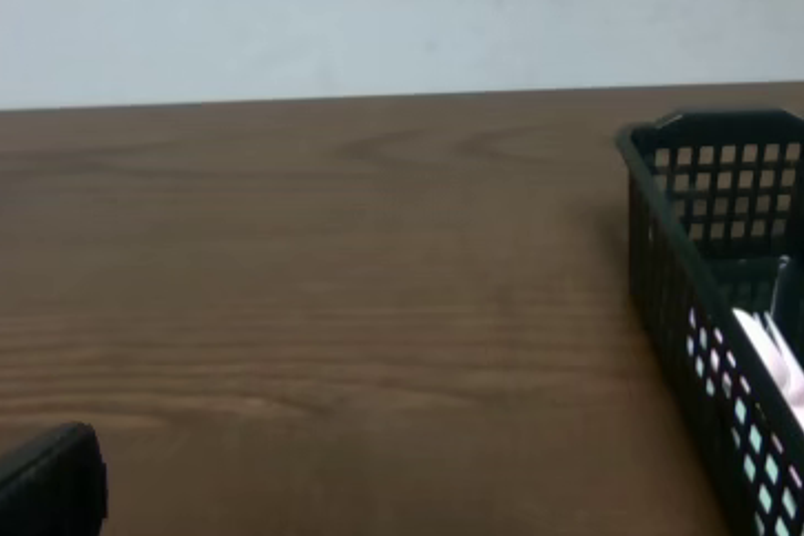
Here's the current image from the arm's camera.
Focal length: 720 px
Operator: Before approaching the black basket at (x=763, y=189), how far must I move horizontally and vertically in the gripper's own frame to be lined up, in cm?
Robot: 14.7cm to the right / 9.5cm down.
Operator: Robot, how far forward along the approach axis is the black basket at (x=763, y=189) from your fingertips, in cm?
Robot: 28.2cm.
